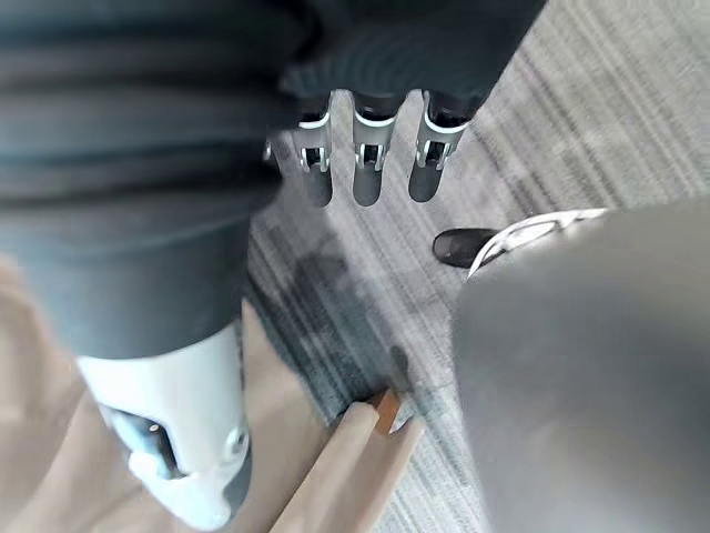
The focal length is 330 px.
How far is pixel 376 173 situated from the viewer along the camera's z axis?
168 mm

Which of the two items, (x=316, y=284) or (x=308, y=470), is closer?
(x=308, y=470)

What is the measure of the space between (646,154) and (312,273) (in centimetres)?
56.5

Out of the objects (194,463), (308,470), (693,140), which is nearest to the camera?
(194,463)

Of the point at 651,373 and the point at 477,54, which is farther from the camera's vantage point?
the point at 651,373

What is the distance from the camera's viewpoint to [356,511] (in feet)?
1.370

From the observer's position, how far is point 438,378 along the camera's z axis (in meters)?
0.612

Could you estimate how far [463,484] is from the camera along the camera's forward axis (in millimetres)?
619

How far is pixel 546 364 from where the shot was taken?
131mm

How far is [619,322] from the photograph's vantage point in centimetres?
12.2

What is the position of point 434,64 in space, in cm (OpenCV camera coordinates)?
(1.7, -4.2, 6.6)

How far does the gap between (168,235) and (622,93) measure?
67.9 cm

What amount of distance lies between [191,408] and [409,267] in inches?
21.65

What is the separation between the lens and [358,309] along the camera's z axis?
637 millimetres

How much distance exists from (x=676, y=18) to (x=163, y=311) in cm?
76.2

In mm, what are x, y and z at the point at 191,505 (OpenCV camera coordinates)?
(-47, 69, 101)

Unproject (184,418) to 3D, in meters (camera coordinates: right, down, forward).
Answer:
(-0.038, 0.033, 0.078)

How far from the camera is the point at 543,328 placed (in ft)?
0.459

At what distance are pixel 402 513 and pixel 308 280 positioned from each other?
1.617ft

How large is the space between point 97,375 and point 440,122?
0.414 feet

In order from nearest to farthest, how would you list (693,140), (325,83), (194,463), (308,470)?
(325,83) < (194,463) < (308,470) < (693,140)

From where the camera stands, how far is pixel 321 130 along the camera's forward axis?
5.19 inches

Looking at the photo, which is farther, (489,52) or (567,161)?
(567,161)
